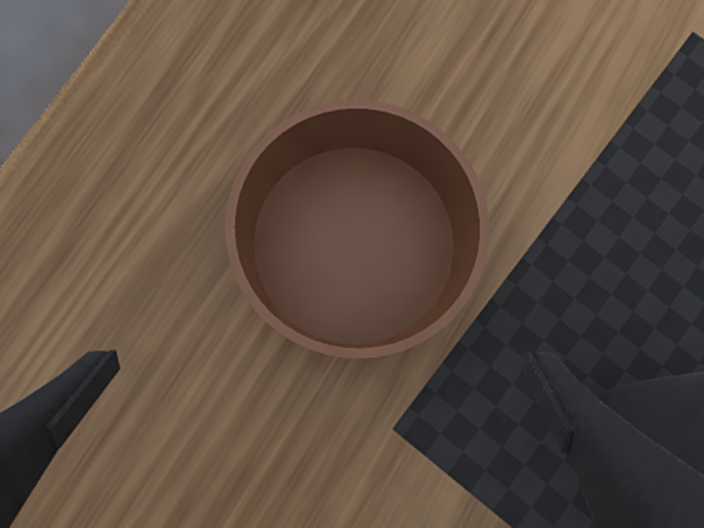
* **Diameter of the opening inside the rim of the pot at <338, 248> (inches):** 4
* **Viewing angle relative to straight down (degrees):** 9
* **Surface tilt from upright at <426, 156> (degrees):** 2
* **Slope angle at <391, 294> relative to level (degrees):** 0
